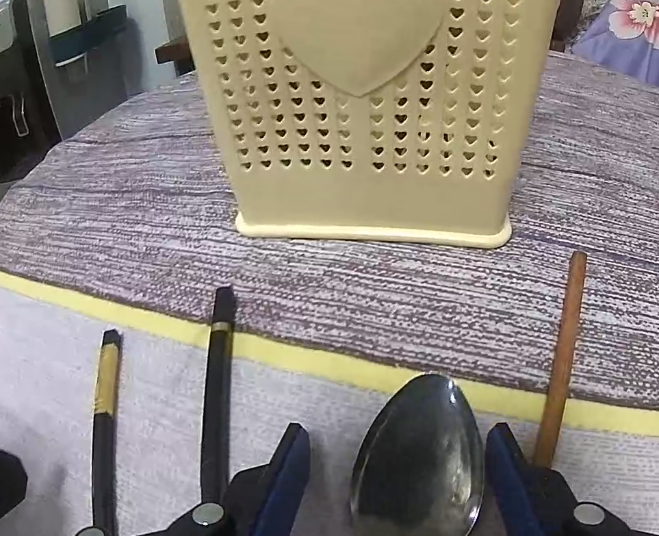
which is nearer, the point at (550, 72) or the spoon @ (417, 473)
The spoon @ (417, 473)
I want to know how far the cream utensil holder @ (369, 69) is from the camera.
5.4 inches
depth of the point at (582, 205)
7.9 inches
